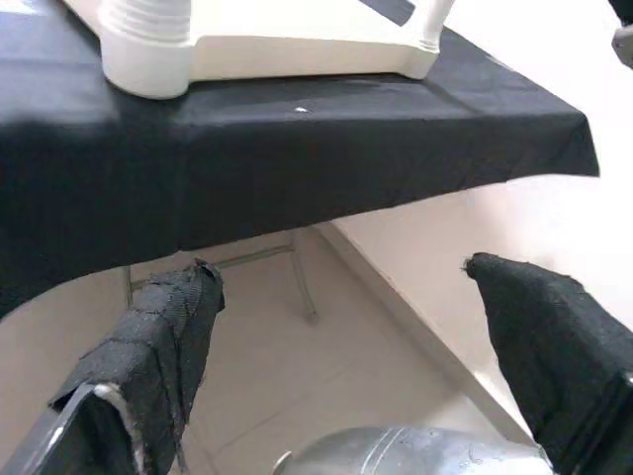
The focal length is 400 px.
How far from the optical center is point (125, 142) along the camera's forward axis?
0.668ft

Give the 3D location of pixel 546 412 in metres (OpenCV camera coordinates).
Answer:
(0.043, 0.033, 0.074)

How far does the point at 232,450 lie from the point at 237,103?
2.378 ft

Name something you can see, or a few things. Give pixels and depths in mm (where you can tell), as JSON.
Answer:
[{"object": "round leg socket", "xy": [148, 46], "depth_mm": 221}, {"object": "thin metal support leg", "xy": [301, 283]}]

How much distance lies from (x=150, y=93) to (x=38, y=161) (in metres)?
0.07

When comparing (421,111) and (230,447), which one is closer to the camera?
(421,111)

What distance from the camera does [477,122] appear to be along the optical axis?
1.395 ft

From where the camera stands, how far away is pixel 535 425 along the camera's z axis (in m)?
0.08

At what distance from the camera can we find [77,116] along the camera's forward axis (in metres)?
0.20

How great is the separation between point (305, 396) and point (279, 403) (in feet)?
0.19

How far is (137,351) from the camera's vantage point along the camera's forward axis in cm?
6.3

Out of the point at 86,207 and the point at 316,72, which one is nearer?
the point at 86,207

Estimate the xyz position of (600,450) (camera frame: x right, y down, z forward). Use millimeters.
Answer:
(46, 34, 65)

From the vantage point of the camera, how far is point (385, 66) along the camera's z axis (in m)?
0.41

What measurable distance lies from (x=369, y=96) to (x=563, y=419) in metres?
0.33

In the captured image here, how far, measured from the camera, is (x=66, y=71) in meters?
0.23

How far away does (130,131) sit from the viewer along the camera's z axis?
0.20 meters

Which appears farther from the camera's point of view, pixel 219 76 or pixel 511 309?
pixel 219 76
